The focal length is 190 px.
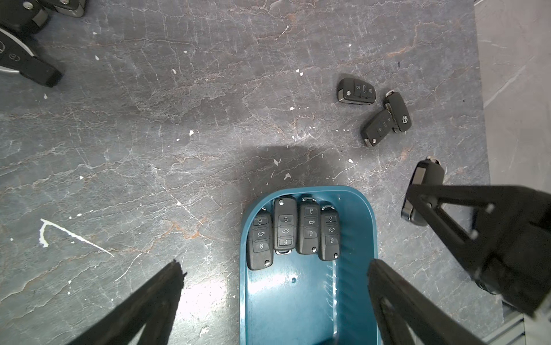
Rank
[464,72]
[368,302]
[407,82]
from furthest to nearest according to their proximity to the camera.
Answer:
[464,72], [407,82], [368,302]

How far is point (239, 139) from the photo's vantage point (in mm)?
248

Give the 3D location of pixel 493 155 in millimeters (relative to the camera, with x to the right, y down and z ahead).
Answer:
(504, -19, 444)

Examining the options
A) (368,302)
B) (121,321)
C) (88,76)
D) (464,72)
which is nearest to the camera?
(121,321)

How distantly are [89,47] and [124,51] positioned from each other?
0.030 m

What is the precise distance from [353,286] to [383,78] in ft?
1.040

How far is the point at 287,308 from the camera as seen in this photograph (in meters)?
0.257

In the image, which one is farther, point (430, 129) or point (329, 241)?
point (430, 129)

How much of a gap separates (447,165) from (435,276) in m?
0.200

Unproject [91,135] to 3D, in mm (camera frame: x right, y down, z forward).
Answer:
(-189, -28, 198)

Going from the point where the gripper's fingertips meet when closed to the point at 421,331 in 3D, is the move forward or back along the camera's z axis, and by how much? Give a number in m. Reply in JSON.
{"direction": "back", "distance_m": 0.032}

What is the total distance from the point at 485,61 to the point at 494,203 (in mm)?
521

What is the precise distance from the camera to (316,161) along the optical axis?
28.6 centimetres

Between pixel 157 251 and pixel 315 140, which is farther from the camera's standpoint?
pixel 315 140

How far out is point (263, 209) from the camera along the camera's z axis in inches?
9.47

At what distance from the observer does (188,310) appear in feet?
0.726

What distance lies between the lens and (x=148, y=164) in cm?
21.3

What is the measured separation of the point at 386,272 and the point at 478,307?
54.1 cm

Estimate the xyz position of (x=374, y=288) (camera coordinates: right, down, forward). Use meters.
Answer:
(0.047, 0.055, 0.091)

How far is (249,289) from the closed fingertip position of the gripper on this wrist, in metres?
0.178

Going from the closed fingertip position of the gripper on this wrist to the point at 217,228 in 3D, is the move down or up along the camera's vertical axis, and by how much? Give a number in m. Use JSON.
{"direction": "down", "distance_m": 0.022}

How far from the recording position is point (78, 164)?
193 millimetres

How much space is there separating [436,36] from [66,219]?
646 mm

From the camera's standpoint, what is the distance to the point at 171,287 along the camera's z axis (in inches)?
3.43

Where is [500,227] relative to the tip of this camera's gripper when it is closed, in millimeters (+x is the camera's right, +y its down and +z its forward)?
(158, -10, 39)

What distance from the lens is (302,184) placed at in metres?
0.277
